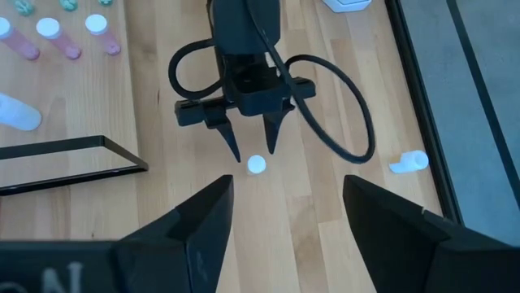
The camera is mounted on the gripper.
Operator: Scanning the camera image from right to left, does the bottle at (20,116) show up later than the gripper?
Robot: yes
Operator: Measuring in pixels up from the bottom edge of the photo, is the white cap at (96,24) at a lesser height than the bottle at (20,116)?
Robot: no
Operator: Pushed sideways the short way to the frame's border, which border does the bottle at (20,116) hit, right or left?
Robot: left
